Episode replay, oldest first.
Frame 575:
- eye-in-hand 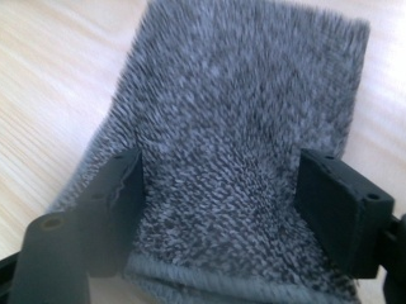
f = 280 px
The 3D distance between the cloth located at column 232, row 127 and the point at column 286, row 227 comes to 0.045 m.
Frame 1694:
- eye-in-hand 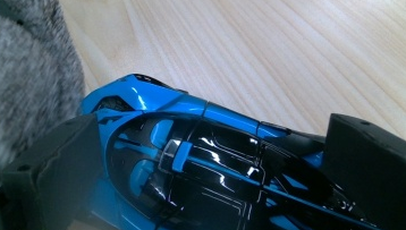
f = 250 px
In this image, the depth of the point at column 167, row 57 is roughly 0.150 m.
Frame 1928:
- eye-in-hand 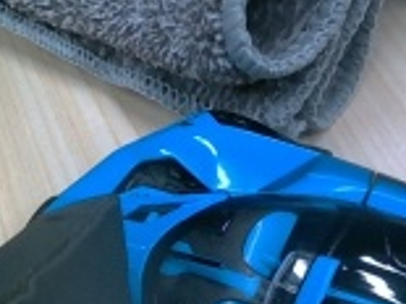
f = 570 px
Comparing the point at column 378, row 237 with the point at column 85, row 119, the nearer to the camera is the point at column 378, row 237.
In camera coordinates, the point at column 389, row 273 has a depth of 0.081 m.
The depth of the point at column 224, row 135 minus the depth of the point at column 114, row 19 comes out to -0.044 m.
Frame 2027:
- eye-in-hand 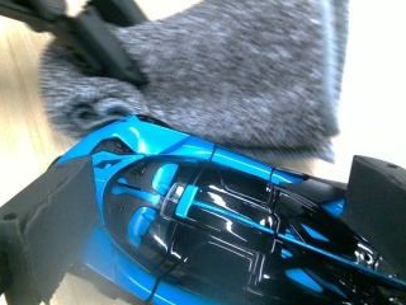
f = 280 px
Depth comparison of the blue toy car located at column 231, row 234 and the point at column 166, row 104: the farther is the point at column 166, row 104.
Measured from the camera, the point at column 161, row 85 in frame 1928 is 0.155 m away.
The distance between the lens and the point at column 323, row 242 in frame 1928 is 0.095 m.
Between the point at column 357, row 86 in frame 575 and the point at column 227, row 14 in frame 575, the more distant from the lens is the point at column 227, row 14 in frame 575.
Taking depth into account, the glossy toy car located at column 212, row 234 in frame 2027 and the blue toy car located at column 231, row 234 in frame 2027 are 0.006 m apart.
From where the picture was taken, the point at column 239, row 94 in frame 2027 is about 0.121 m away.
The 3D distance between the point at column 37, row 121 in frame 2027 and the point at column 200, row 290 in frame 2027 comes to 0.122 m.
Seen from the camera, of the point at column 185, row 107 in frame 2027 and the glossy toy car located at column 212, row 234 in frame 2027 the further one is the point at column 185, row 107 in frame 2027.
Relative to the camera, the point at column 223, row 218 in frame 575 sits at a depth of 0.095 m.
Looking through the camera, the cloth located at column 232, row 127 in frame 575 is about 0.117 m away.
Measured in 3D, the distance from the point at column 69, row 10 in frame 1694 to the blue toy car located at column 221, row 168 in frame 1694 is 0.158 m.
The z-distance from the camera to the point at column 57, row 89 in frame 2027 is 0.124 m.
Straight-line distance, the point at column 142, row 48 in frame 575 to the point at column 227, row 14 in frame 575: 0.053 m.
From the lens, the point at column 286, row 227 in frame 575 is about 0.094 m away.
